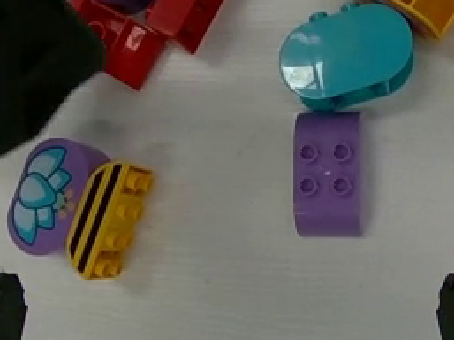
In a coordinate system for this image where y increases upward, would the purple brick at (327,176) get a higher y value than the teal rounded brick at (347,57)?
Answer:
no
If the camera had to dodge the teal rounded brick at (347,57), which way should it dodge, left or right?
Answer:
left
